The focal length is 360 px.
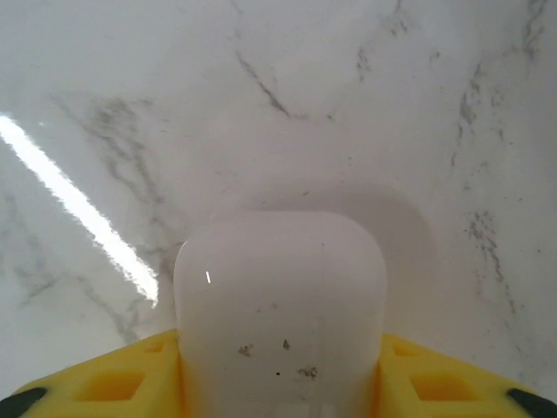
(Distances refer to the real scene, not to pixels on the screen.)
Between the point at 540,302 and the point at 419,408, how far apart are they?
6.2 centimetres

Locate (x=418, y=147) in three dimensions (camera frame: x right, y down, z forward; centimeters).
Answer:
(3.4, -1.5, 8.9)

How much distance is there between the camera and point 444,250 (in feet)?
0.309

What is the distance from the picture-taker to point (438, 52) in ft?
0.277

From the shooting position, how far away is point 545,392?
0.336 ft

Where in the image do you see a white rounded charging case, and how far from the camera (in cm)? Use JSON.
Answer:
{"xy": [280, 302], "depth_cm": 6.7}

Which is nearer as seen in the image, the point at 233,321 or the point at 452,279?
the point at 233,321

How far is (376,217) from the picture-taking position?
0.303 feet

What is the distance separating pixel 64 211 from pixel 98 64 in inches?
1.49

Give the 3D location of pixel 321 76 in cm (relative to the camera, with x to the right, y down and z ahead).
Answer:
(1.0, -3.1, 8.6)

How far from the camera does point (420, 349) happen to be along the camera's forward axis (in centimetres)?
7.9

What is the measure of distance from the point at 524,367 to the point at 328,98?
92 mm

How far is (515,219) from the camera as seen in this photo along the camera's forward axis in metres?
0.092

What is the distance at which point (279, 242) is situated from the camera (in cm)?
6.9

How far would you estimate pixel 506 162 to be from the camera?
89 mm

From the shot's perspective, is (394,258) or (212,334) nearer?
(212,334)

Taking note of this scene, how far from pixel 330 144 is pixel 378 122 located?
0.013 metres
